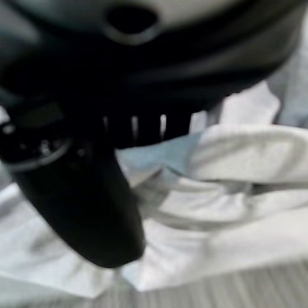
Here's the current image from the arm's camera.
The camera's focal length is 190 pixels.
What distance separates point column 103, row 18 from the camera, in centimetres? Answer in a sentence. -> Seen from the camera, point column 103, row 18 lies at a depth of 6.4 centimetres.
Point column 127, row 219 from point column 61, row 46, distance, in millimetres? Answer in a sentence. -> The straight-line distance between point column 127, row 219 and point column 61, row 46 is 66 millimetres.
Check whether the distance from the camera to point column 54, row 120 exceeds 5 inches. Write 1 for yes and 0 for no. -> 0
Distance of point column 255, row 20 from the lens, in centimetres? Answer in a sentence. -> Measured from the camera, point column 255, row 20 is 9.6 centimetres away.
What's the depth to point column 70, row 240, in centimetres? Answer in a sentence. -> Looking through the camera, point column 70, row 240 is about 7.2 centimetres away.
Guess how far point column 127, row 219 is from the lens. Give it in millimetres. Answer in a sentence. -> From the viewpoint of this photo, point column 127, row 219 is 78 millimetres away.
